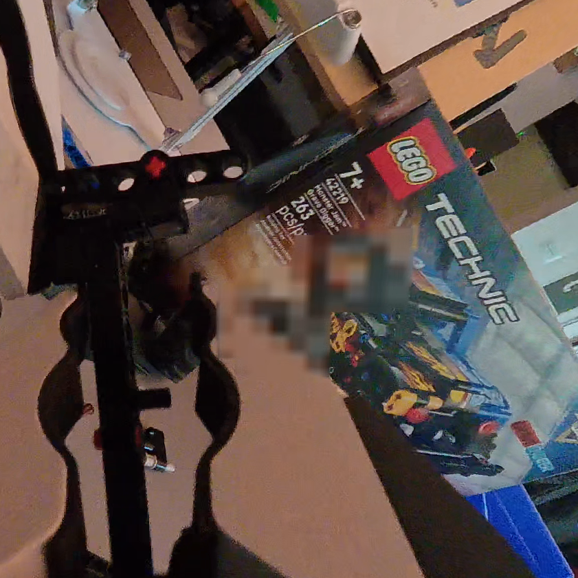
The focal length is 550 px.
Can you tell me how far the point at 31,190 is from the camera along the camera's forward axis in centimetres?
11.4

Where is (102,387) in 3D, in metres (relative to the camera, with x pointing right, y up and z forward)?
(-0.042, -0.022, 0.115)

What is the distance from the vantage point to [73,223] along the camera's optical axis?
11.9 cm

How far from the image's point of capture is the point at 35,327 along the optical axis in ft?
0.332

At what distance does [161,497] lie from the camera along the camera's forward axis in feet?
0.885

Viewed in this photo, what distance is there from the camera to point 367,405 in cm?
9.8

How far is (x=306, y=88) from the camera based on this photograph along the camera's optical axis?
1.530m

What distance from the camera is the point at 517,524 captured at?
0.636 m

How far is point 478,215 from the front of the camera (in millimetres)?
320

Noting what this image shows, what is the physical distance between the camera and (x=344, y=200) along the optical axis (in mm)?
312
